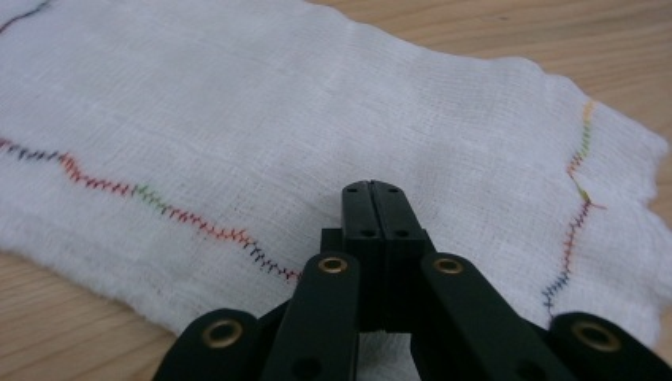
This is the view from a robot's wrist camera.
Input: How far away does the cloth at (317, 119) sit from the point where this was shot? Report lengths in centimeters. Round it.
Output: 14cm
